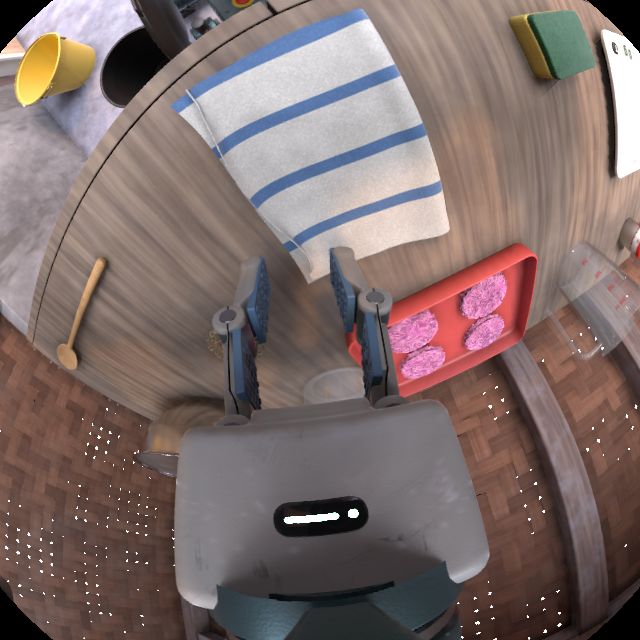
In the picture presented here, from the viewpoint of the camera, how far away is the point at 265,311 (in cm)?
12.7

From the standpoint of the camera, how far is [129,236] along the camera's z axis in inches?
6.96

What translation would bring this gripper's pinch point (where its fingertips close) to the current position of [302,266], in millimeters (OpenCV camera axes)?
(-5, -30, 94)

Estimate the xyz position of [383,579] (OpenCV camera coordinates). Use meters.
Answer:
(0.012, 0.050, 0.028)

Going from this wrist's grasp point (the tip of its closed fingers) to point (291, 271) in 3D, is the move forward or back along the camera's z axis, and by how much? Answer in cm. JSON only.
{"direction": "forward", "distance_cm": 9.8}

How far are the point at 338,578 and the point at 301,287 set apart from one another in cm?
23.4

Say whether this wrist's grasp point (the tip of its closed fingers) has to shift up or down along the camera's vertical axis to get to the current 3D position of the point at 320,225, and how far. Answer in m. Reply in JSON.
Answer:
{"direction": "up", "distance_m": 0.059}

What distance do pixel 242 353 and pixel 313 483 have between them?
0.056 meters

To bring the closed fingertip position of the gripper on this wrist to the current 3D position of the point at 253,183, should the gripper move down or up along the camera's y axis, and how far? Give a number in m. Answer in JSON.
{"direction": "up", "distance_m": 0.084}

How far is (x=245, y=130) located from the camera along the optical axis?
0.137 meters

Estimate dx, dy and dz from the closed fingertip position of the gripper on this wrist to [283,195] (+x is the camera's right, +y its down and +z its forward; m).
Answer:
(-0.018, -0.077, 0.043)

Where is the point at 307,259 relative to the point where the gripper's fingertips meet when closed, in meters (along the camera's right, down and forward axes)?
(-0.001, -0.035, 0.089)

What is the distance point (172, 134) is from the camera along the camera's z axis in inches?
5.00

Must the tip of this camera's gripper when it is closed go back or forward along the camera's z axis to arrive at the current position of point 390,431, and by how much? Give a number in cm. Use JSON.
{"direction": "back", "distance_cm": 8.3}

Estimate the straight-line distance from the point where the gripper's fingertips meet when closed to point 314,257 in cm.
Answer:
9.4

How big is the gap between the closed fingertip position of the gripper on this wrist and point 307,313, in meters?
0.140

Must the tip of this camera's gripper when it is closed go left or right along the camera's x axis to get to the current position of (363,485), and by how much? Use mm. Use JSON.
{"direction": "right", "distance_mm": 20}

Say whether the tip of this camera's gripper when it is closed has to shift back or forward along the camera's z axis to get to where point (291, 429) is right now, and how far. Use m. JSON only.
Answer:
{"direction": "back", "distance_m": 0.080}

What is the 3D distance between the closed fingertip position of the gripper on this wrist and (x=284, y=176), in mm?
95

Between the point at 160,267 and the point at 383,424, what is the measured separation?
0.241m
